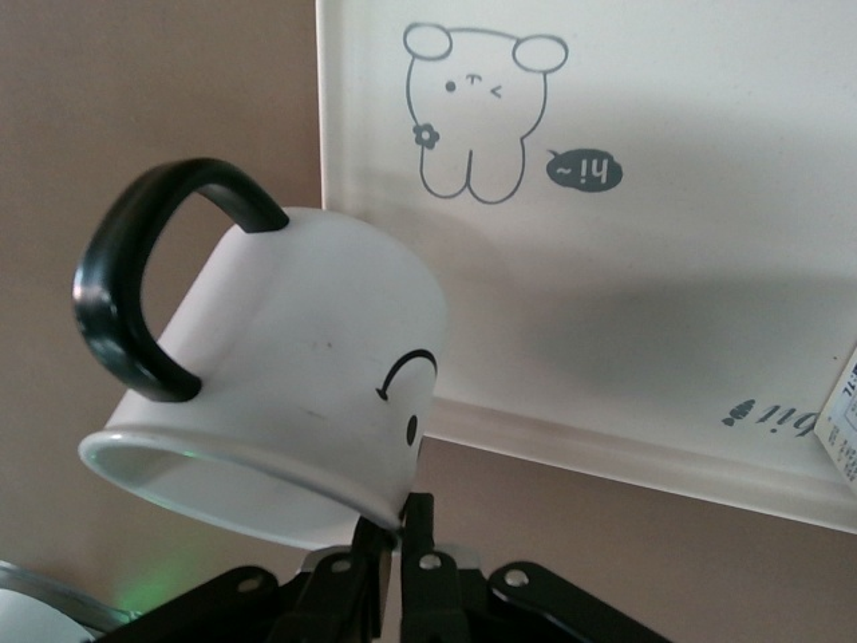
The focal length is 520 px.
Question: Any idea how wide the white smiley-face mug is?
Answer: About 3.8 inches.

